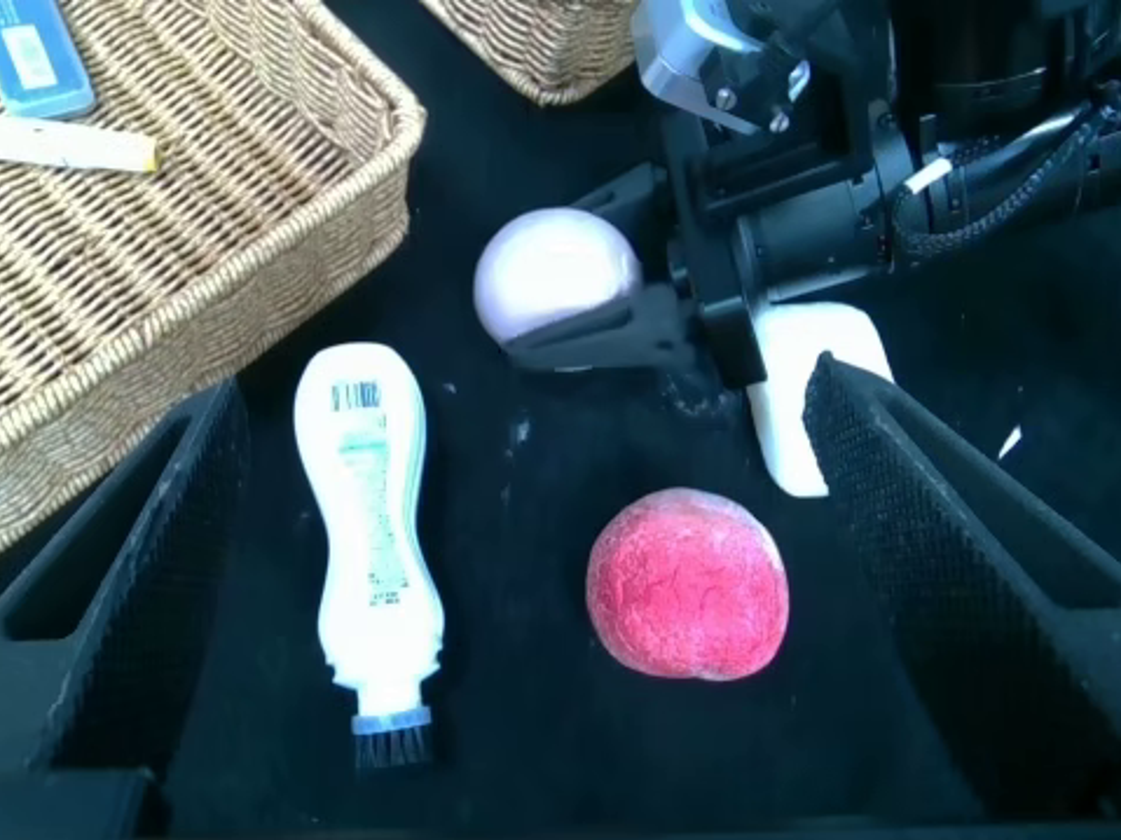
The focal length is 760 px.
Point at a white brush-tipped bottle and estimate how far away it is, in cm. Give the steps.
Position in the image: (356, 410)
Opposite edges: (353, 344), (392, 763)
Span in pixels = √((392 - 353)² + (763 - 344)²) = 421 px
True span ≈ 14.6 cm
Distance from the camera = focal length · true span / span in pixels = 760 · 14.6 / 421 = 26.4 cm
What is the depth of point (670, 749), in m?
0.28
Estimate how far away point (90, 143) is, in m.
0.31
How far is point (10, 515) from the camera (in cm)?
26.0
